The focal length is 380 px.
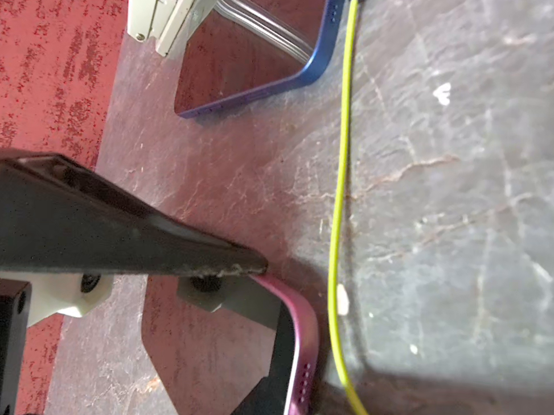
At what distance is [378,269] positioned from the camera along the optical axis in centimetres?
10.2

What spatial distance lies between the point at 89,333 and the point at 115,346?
101 millimetres

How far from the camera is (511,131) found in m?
0.080

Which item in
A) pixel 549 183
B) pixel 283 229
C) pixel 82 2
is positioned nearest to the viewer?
pixel 549 183

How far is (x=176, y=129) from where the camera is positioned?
280mm

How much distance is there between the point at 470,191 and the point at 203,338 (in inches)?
5.10

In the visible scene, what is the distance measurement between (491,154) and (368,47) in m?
0.060

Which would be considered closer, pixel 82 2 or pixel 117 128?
pixel 117 128

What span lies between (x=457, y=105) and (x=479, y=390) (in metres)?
0.061

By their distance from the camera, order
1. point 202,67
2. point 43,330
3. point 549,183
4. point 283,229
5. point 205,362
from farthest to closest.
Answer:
point 43,330 > point 202,67 > point 205,362 > point 283,229 > point 549,183

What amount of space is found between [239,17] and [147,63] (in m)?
0.244

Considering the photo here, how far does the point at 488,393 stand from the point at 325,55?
11.2cm

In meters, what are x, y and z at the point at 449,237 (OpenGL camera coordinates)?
(0.040, -0.007, -0.086)

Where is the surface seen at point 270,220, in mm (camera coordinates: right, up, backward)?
(-2, -5, -152)

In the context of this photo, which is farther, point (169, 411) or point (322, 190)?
point (169, 411)

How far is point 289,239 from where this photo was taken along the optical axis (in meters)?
0.139

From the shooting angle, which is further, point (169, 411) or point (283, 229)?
point (169, 411)

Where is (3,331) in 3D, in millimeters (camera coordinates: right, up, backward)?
(-87, -37, -127)

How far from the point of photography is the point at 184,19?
32.3cm

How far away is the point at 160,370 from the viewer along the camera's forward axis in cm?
21.0

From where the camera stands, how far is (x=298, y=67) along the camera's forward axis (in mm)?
145

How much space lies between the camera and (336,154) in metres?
0.127

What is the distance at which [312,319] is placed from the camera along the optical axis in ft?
0.380
